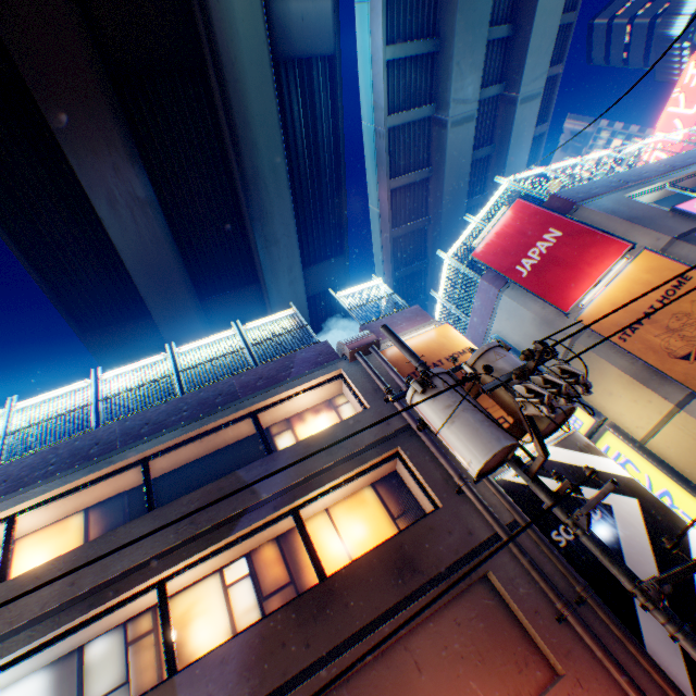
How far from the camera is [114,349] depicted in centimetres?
2156

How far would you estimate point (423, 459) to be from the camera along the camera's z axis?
8227 mm

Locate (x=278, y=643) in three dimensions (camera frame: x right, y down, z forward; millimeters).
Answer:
(-1174, 5021, 5918)

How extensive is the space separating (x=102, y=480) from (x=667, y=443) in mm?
14789

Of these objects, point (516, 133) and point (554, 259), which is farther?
point (516, 133)

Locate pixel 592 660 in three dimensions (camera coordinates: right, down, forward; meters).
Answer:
(3.94, 5.05, 5.62)

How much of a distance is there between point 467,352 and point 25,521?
39.4 feet

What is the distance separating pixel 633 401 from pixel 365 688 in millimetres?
9788

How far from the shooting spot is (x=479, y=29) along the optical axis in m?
18.0

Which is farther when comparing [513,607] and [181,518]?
[513,607]

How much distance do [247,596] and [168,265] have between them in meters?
16.8

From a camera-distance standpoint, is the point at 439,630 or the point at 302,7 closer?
the point at 439,630

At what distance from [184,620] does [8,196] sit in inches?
740

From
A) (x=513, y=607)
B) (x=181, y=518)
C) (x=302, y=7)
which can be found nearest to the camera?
(x=181, y=518)

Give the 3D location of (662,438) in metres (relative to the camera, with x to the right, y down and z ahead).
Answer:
(8.66, 2.50, 9.57)

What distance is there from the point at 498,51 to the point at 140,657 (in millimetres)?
30362

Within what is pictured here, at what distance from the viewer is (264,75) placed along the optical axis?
15.8 m

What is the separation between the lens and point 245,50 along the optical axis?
14930 millimetres

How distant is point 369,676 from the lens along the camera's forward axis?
5.78 meters

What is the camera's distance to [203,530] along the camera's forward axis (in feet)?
23.9

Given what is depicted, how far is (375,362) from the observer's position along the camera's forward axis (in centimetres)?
1055

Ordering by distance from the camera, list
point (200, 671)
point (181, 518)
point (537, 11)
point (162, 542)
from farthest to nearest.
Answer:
1. point (537, 11)
2. point (162, 542)
3. point (200, 671)
4. point (181, 518)

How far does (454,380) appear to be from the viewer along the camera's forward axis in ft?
19.2
